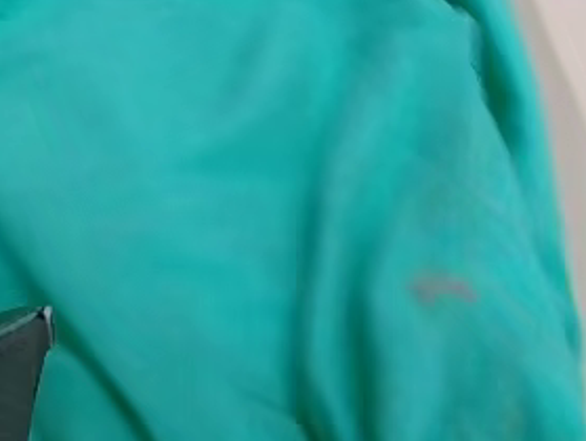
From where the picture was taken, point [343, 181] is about 19.0 centimeters away.
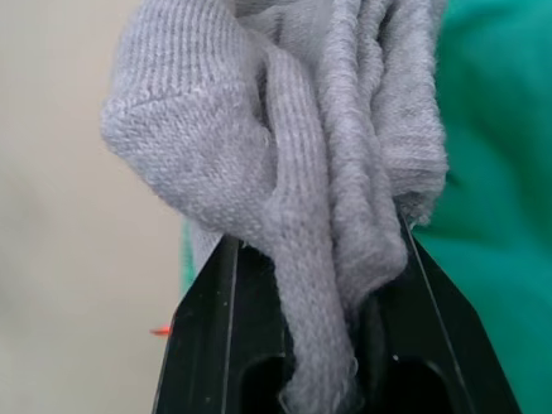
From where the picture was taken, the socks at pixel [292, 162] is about 6.2 centimeters away.
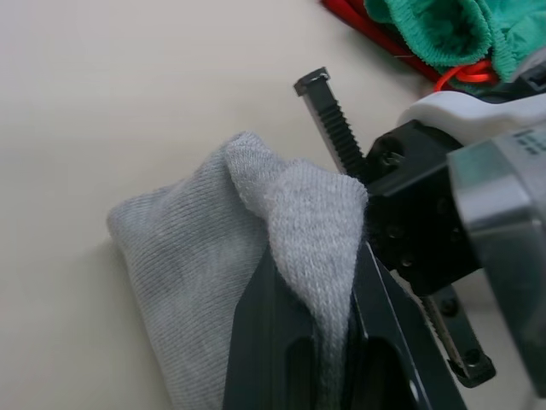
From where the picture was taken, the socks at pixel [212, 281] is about 9.7 centimeters away.
